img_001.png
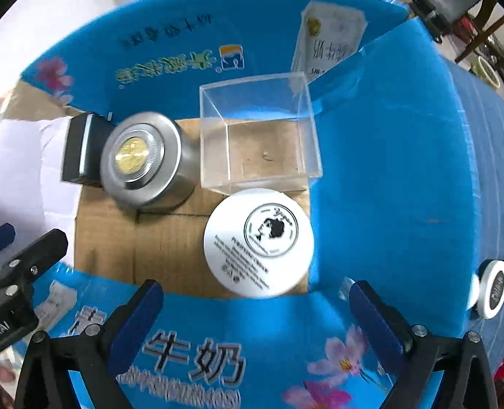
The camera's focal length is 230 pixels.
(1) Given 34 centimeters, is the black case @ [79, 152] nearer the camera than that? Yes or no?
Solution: yes
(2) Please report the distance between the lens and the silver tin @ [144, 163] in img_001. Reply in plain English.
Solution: Around 14.1 centimeters.
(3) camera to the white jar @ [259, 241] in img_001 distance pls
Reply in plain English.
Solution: 14.8 centimeters or so.
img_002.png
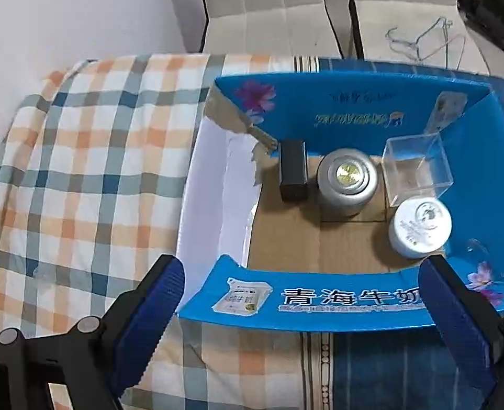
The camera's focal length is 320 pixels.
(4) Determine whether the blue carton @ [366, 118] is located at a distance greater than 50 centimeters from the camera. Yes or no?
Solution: no
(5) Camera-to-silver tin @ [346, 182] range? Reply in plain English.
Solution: It's roughly 32.4 centimeters from the lens.
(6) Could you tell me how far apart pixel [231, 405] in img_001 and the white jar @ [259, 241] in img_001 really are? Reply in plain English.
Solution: About 10.8 centimeters, straight-line.
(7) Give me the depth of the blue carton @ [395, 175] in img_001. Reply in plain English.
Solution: I'd estimate 9.6 centimeters.
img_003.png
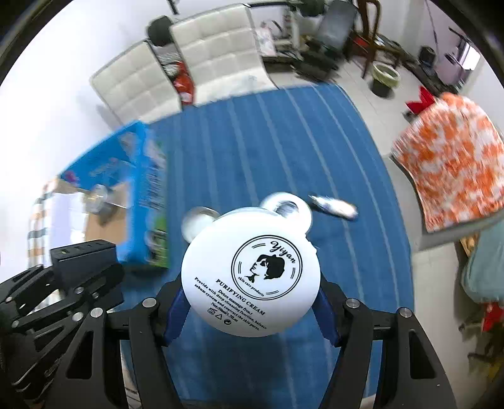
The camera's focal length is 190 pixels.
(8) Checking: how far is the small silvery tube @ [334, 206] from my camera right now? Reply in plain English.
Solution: That's 26.9 centimeters.
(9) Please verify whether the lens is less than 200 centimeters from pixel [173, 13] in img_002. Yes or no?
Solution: yes
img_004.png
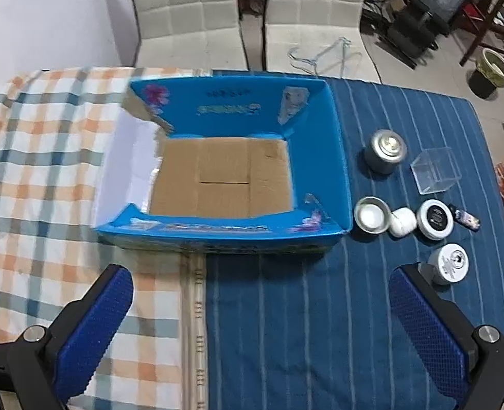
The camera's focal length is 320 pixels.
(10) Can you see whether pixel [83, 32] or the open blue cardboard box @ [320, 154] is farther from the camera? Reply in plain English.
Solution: That's pixel [83, 32].
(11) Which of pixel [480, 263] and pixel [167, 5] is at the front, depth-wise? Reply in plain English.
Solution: It looks like pixel [480, 263] is nearer.
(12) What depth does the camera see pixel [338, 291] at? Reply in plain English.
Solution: Roughly 45.7 centimeters.
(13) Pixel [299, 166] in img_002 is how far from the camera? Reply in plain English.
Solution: 33.3 centimeters from the camera.
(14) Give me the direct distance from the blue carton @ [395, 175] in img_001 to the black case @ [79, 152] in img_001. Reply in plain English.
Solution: Around 22.6 centimeters, point to point.
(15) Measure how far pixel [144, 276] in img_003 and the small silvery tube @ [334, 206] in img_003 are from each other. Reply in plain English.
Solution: Just about 33.5 centimeters.
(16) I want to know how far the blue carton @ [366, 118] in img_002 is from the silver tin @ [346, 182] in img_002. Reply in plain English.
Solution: approx 8.2 centimeters
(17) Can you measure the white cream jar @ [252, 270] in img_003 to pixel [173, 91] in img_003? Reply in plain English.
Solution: ~107.8 centimeters
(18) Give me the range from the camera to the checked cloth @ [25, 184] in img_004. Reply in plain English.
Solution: Estimated at 47.6 centimeters.
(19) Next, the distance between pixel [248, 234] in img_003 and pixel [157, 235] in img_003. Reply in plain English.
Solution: approx 24.5 centimeters
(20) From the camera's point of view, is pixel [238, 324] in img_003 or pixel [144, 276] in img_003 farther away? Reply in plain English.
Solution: pixel [144, 276] in img_003
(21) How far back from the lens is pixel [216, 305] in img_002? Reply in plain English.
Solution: The camera is 27.1 centimeters from pixel [216, 305] in img_002.
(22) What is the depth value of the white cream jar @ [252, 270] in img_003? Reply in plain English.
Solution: About 8.2 centimeters.
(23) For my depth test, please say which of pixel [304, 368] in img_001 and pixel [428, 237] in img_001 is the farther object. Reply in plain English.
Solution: Pixel [304, 368] in img_001 is further away.
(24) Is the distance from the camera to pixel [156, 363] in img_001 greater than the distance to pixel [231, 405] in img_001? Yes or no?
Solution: yes
